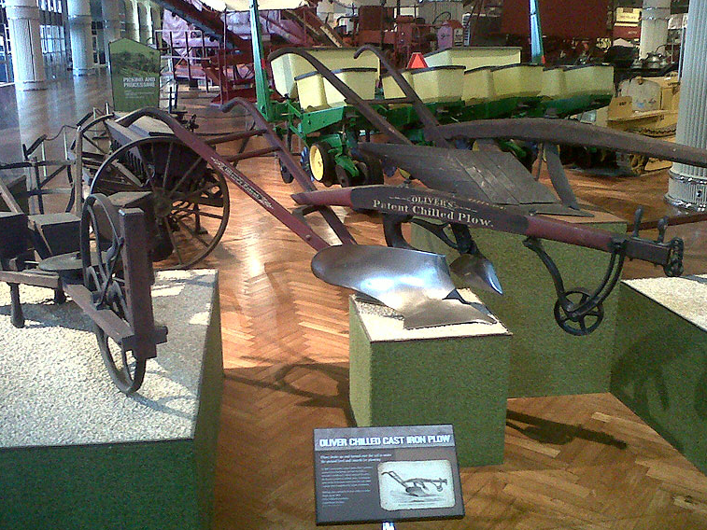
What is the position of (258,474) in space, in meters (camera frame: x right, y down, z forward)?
(-0.30, 0.67, 2.37)

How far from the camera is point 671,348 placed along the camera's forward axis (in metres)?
2.58

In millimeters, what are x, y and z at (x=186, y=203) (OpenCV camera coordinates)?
(-1270, -464, 5657)

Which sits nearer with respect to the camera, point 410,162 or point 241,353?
point 410,162

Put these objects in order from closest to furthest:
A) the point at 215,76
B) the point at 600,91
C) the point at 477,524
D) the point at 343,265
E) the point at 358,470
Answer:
the point at 358,470 < the point at 477,524 < the point at 343,265 < the point at 600,91 < the point at 215,76

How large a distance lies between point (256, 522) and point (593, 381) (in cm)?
149

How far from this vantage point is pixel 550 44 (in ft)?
40.8

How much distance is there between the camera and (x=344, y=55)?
5699 millimetres

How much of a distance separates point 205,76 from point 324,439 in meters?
11.8

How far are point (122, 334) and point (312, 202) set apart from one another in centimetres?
95

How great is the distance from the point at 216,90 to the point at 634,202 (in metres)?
10.6

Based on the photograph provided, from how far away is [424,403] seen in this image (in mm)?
2328

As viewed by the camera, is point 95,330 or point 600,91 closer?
point 95,330

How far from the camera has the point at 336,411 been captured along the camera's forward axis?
2761 mm

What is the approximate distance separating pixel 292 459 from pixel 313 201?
0.89m

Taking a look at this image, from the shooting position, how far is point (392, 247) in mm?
2515

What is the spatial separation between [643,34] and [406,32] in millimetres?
5378

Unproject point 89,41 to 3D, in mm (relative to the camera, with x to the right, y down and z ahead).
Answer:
(-7220, -6109, 20366)

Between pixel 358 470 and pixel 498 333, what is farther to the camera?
pixel 498 333

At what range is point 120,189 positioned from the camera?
393 centimetres

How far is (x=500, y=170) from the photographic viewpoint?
8.06 feet

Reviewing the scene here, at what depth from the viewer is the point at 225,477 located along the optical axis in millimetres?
2356

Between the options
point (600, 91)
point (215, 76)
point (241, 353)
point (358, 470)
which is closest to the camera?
point (358, 470)
